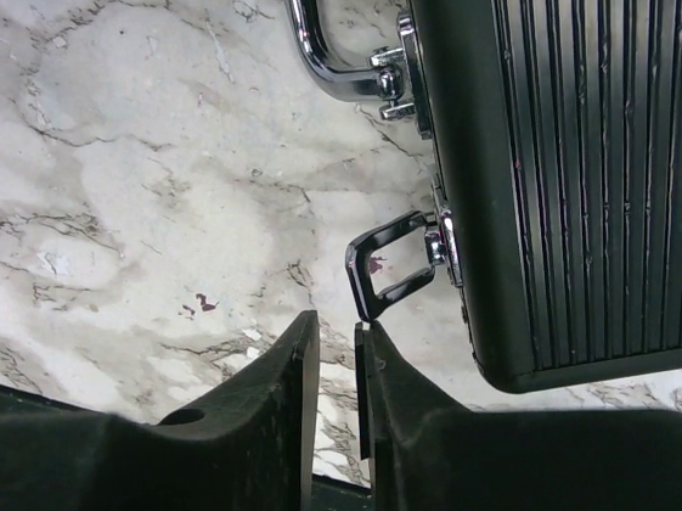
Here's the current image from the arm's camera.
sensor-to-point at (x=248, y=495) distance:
2.5 inches
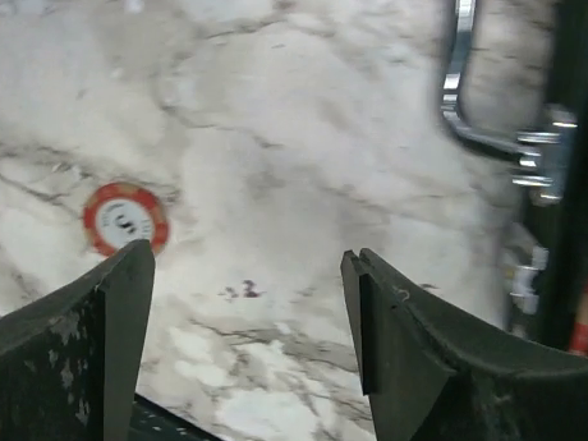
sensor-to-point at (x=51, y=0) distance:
7.3 inches
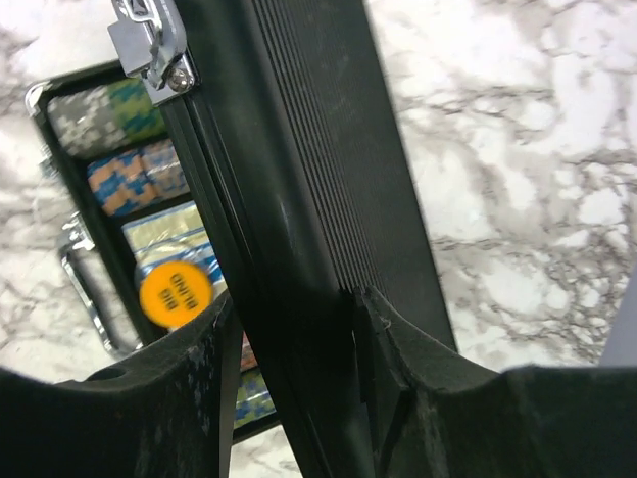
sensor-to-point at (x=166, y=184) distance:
10.7 inches
